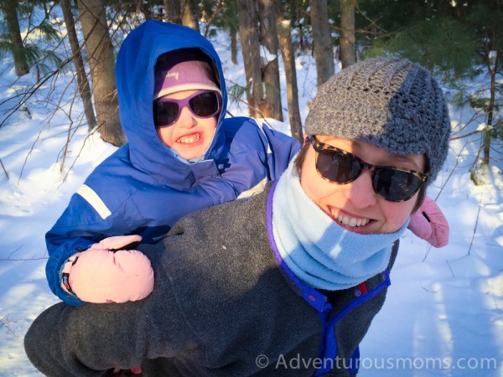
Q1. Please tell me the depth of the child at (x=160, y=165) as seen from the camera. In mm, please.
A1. Estimated at 875 millimetres.

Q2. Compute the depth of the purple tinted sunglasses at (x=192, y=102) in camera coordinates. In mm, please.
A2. Around 895 millimetres.

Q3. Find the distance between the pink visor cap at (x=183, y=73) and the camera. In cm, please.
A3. The depth is 89.5 centimetres.

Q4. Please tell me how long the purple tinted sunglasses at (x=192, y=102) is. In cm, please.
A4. Somewhere around 13.4 centimetres.

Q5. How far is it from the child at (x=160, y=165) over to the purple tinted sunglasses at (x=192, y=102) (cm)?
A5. approx 13.6 centimetres

